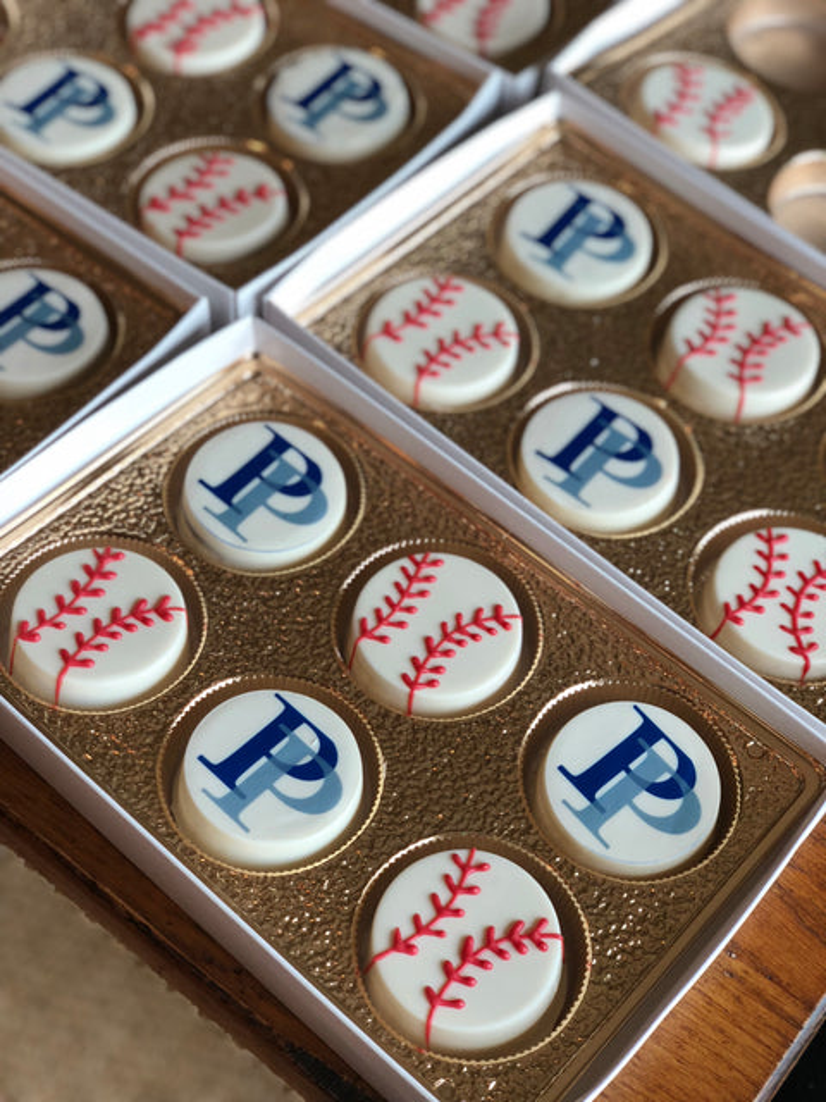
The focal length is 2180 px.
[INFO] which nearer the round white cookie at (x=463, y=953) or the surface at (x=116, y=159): The round white cookie at (x=463, y=953).
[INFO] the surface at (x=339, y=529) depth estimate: 62 cm.
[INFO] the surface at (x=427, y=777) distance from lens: 58 cm.
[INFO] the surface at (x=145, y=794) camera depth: 57 cm.
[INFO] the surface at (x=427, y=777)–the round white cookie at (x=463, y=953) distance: 5 cm.
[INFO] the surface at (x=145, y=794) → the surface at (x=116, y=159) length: 23 cm.
